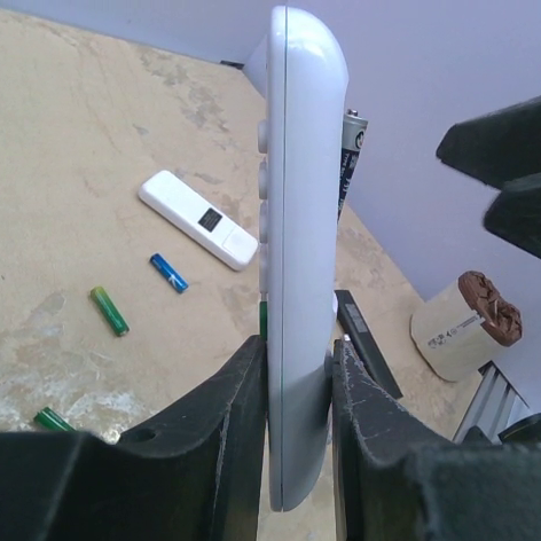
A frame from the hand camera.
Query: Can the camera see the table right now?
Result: yes
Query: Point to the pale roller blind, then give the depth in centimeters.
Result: no pale roller blind in this image
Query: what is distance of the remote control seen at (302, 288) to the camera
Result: approximately 11.2 cm
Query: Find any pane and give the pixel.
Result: no pane visible
